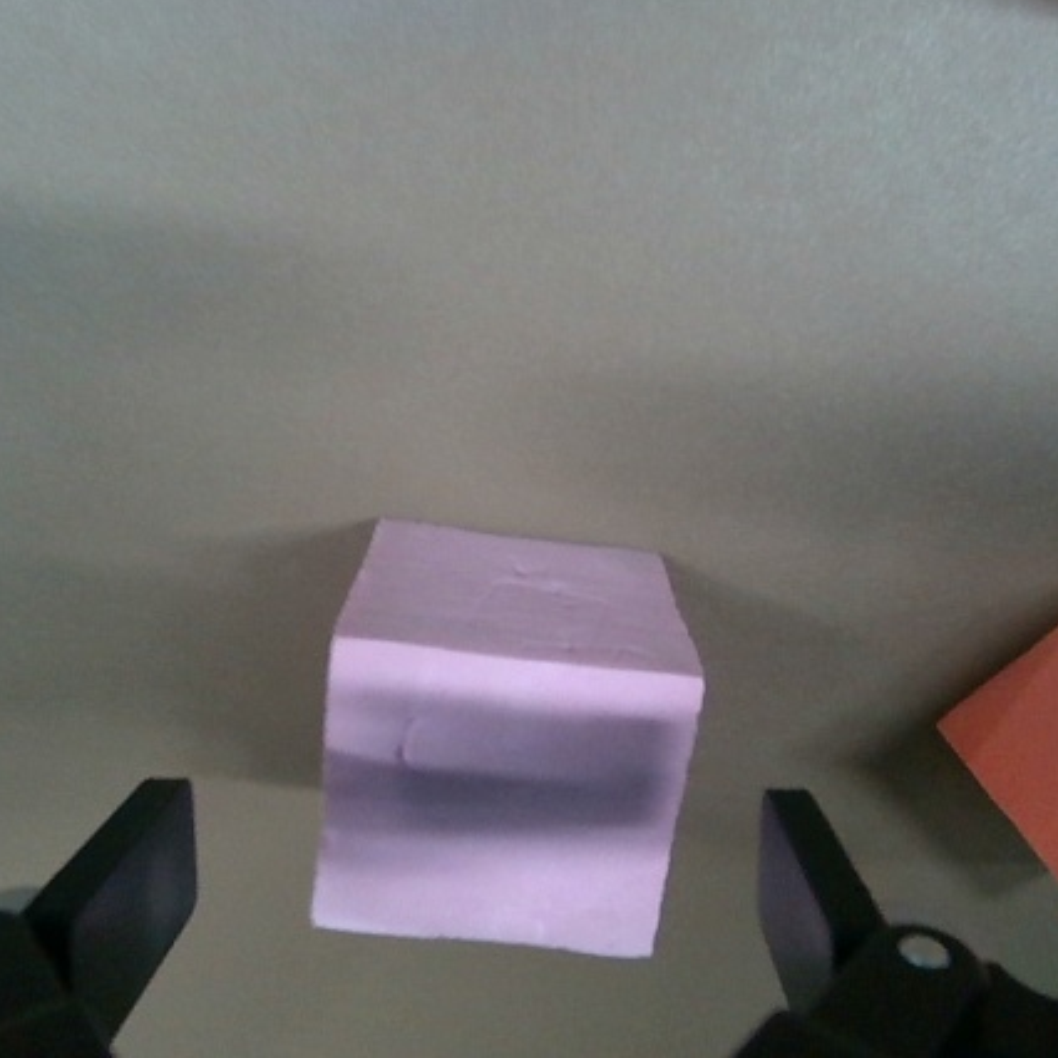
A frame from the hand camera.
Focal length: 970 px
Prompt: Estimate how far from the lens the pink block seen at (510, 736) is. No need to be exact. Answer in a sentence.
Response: The distance from the camera to the pink block seen at (510, 736) is 6 inches.

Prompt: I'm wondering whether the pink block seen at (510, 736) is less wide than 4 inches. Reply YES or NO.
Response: YES

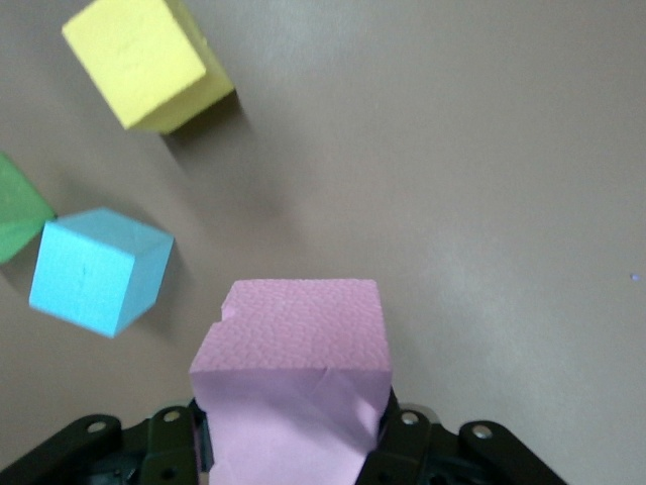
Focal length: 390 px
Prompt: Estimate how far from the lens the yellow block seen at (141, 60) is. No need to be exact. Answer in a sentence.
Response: The distance from the camera to the yellow block seen at (141, 60) is 9 inches.

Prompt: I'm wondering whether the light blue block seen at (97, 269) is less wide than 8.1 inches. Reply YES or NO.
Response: YES

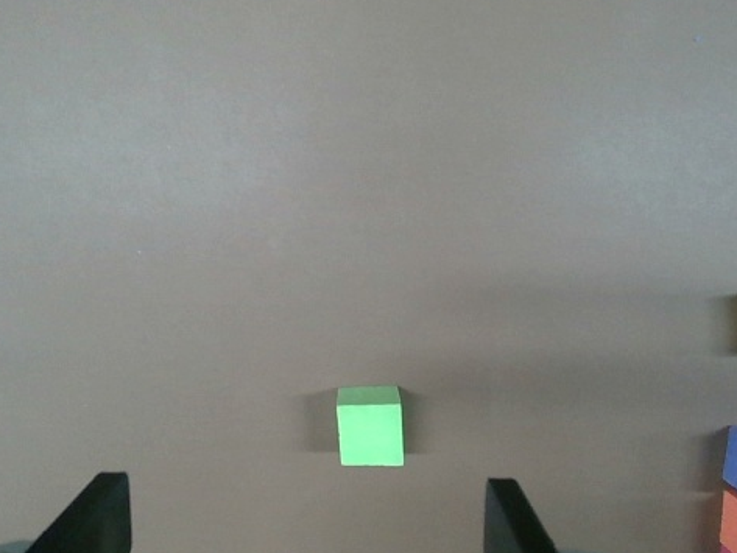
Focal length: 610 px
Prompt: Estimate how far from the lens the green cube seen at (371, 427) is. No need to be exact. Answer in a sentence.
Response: The distance from the camera to the green cube seen at (371, 427) is 22 inches.

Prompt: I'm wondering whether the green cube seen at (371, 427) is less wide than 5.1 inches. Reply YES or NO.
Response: YES

